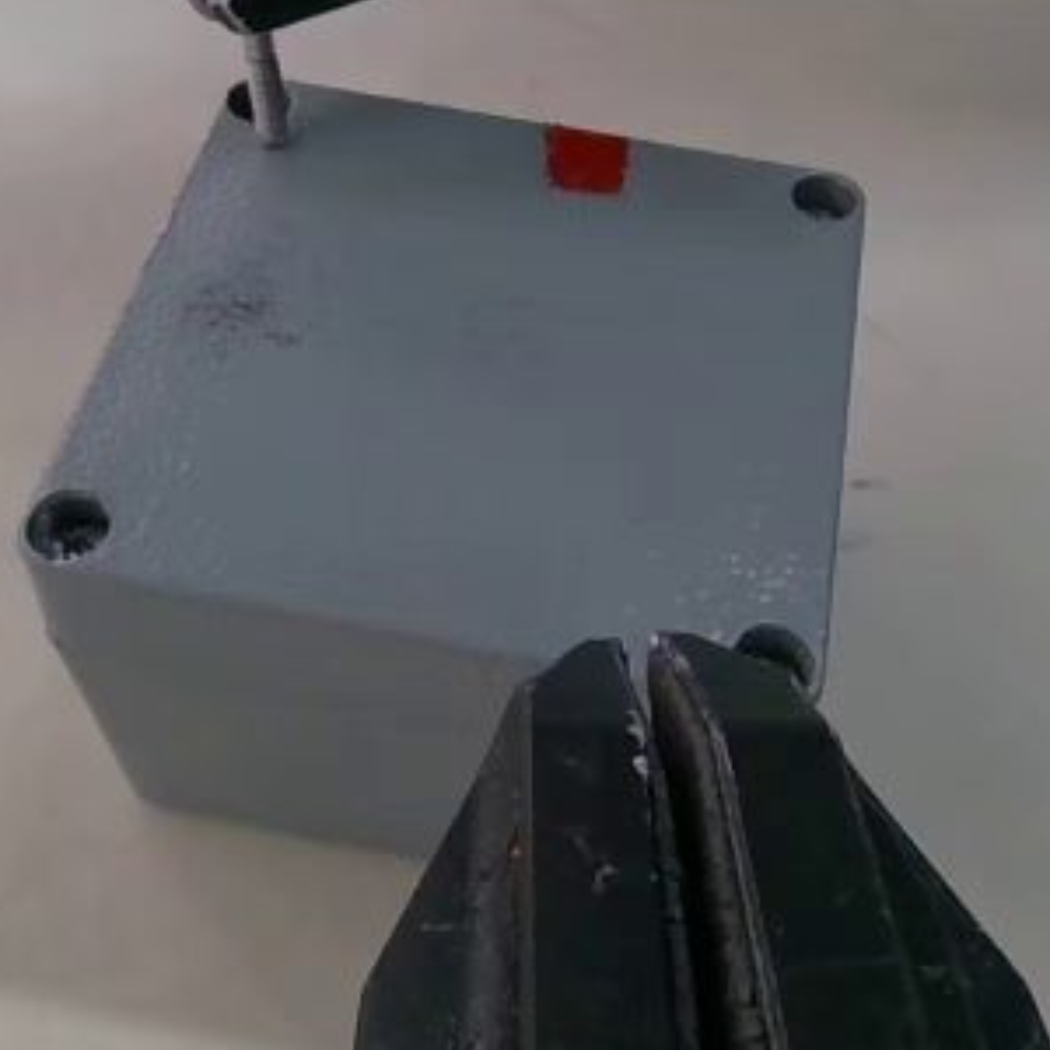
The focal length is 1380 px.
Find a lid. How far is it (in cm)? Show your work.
Position in the image: (470, 365)
Opposite edges: (123, 324), (841, 443)
Apparent span = √((841 - 123)² + (443 - 324)²) = 728 px
Real span ≈ 7.4 cm
Depth = focal length · real span / apparent span = 1380 · 7.4 / 728 = 14.0 cm
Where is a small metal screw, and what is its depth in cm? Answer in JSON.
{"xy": [264, 92], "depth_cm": 15.5}
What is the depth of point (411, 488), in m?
0.133
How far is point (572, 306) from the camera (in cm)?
14.7
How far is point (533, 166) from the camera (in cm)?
15.8
